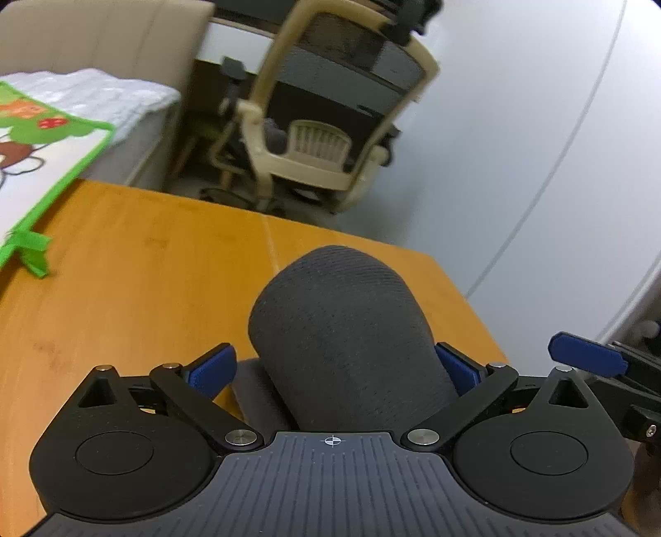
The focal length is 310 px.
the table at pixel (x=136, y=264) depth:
0.19m.
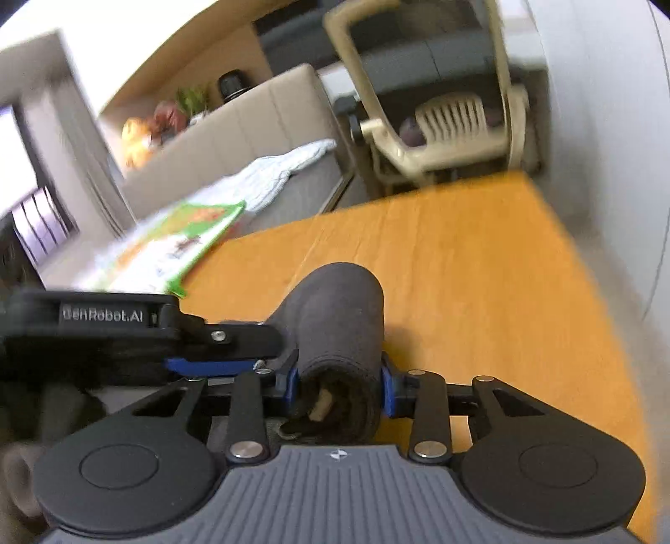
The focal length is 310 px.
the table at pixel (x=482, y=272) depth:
0.21m.
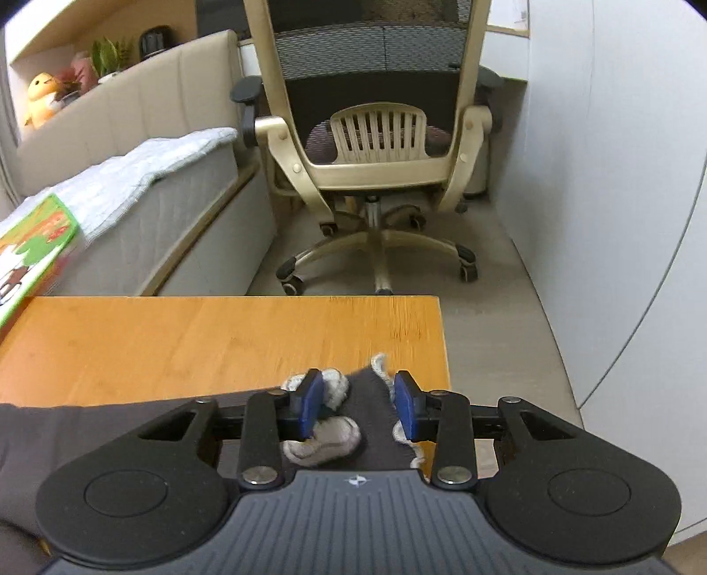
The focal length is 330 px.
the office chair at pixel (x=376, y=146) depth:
0.63m.
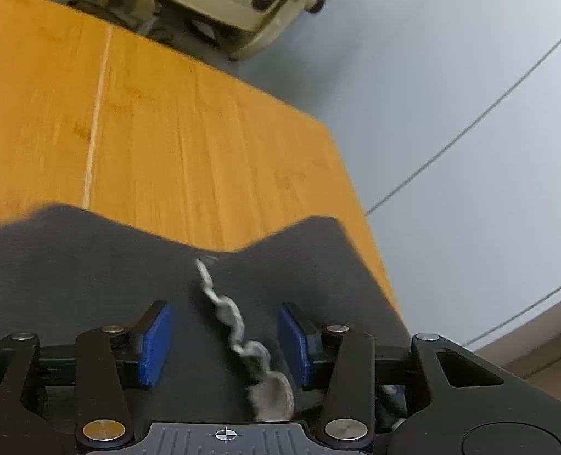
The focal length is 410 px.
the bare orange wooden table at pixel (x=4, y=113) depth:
0.18m.
